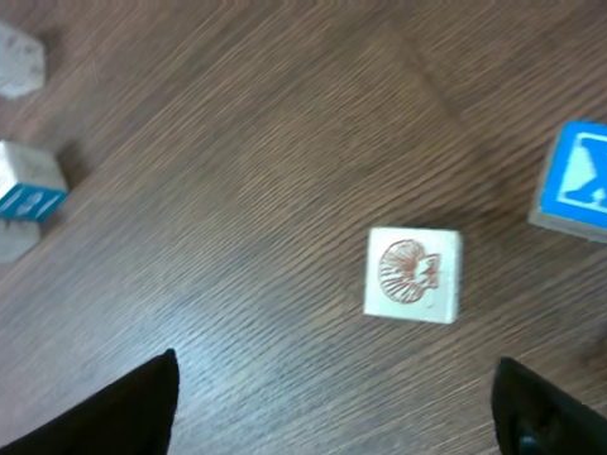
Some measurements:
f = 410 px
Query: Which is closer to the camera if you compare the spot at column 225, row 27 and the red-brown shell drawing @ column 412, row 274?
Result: red-brown shell drawing @ column 412, row 274
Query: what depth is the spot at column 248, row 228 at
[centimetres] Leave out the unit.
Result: 19.5
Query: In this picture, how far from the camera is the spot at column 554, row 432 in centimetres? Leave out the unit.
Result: 6.5
